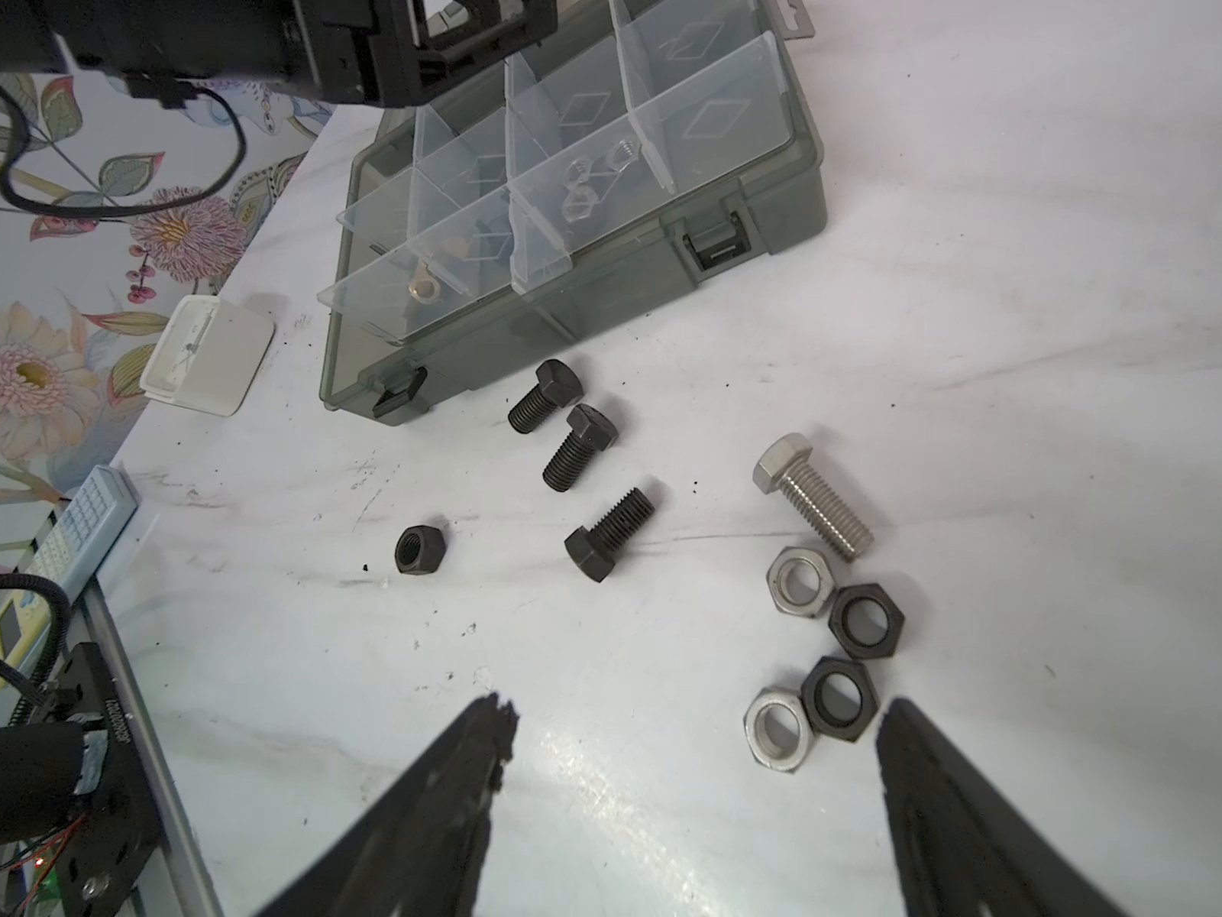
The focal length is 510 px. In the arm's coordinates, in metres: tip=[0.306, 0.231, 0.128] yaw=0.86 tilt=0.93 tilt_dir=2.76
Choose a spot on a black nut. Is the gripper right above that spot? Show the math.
Black nut: pixel (838, 698)
Spot straight below the gripper: (794, 694)
Gap right in the picture ≈ 0.013 m
Gap up in the picture ≈ -0.002 m
Picture right, in the arm's axes = (cos(yaw), sin(yaw)) = (cos(0.86), sin(0.86)) = (0.652, 0.758)
Picture up, in the arm's axes = (-sin(yaw), cos(yaw)) = (-0.758, 0.652)
Move = gap right × picture right + gap up × picture up = 0.013 × (0.652, 0.758) + (-0.002) × (-0.758, 0.652) = (0.010, 0.009) m
Target = tip + move = (0.306, 0.231) + (0.010, 0.009) = (0.316, 0.240) m
Distance to move = √(0.010² + 0.009²) = 0.013 m
Lined up (within 0.02 m)? 0.013 < 0.02, so yes
